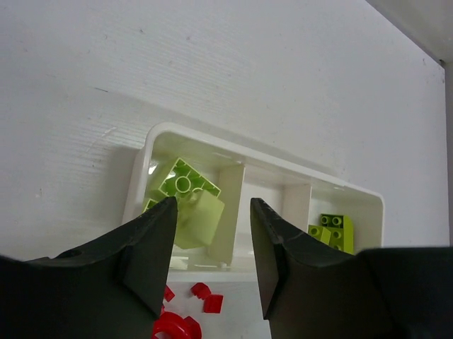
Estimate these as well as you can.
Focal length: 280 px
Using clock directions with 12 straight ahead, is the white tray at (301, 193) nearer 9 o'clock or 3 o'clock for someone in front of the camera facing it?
9 o'clock
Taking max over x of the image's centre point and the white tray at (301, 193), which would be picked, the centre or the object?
the object
